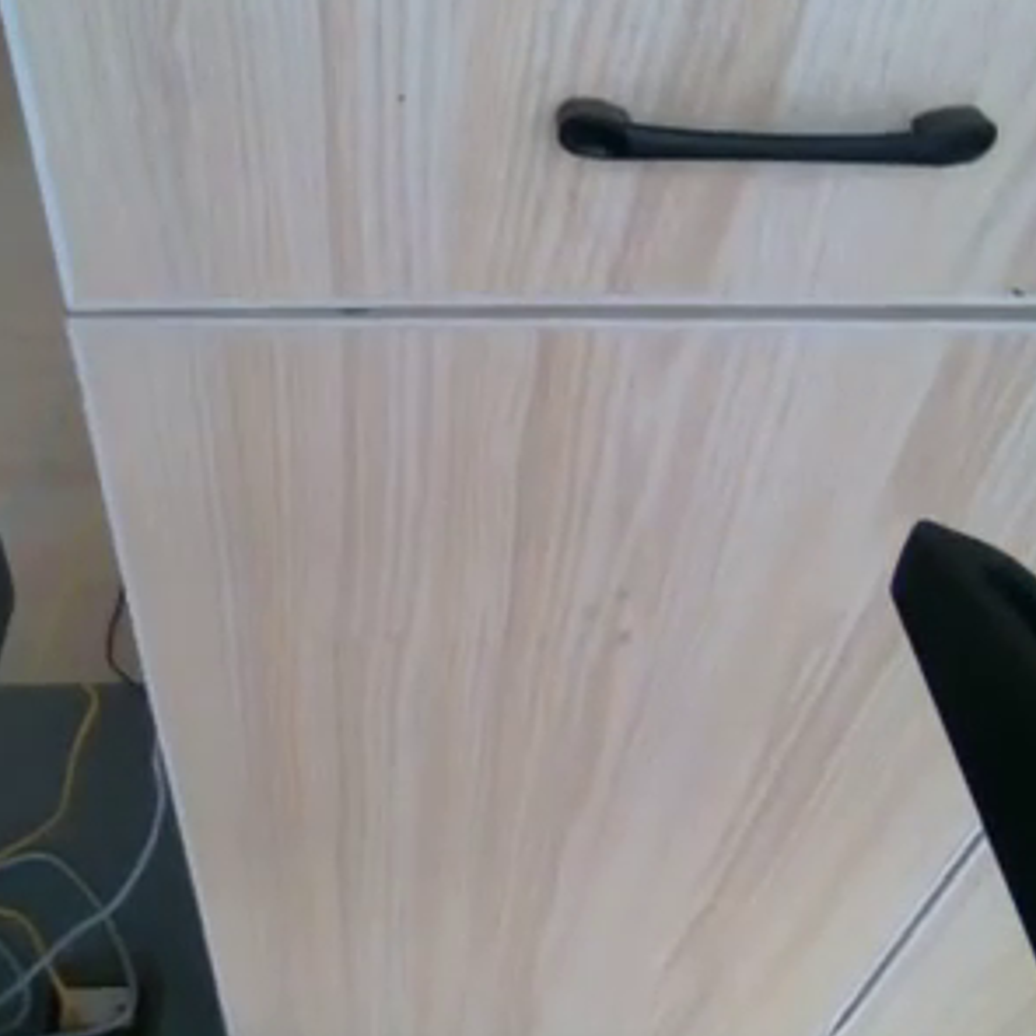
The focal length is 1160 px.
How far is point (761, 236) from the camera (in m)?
0.403
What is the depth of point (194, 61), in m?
0.340
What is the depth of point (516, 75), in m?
0.351
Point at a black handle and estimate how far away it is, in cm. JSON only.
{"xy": [771, 138], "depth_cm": 36.3}
